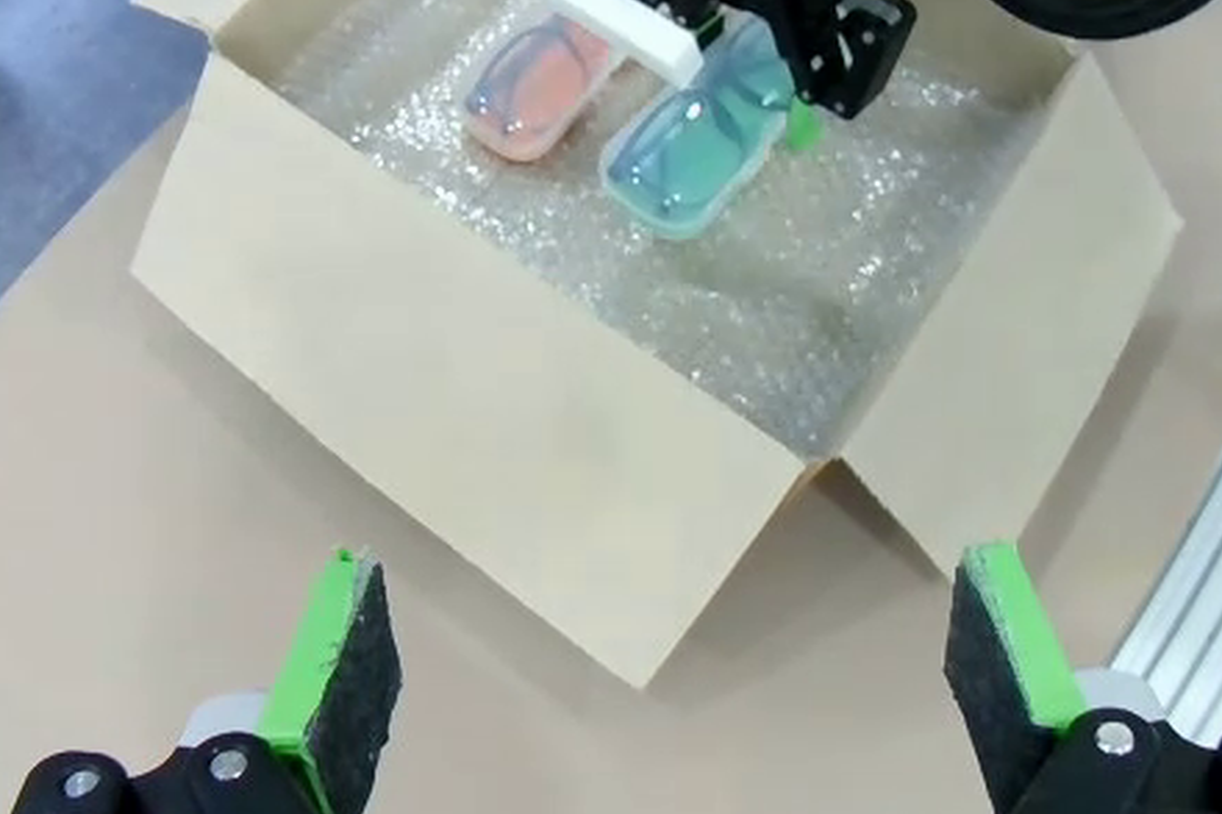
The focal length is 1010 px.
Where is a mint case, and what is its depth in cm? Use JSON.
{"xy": [687, 148], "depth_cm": 47.1}
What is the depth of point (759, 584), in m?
0.470
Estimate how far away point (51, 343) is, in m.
0.514
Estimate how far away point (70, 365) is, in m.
0.509
